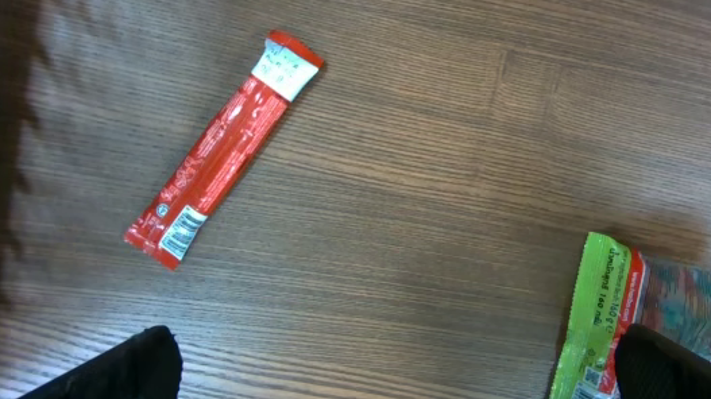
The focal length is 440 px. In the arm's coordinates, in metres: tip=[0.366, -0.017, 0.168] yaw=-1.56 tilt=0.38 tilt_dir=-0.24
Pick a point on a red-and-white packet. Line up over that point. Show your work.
Red-and-white packet: pixel (161, 233)
Where the gripper would land: (370, 224)
Offset right in the image ~ -0.122 m
Offset up in the image ~ -0.004 m
Image right, in the arm's axes = (cos(yaw), sin(yaw)) = (cos(-1.56), sin(-1.56)) = (0.011, -1.000)
Image up, in the arm's axes = (-sin(yaw), cos(yaw)) = (1.000, 0.011)
Move = offset right * image right + offset up * image up = -0.122 * (0.011, -1.000) + (-0.004) * (1.000, 0.011) = (-0.005, 0.122) m
Target = tip + move = (0.366, -0.017) + (-0.005, 0.122) = (0.361, 0.105) m
Length of the move = sqrt((-0.005)**2 + 0.122**2) = 0.122 m
Lined up before the move (within 0.02 m)? 0.122 >= 0.02, so no
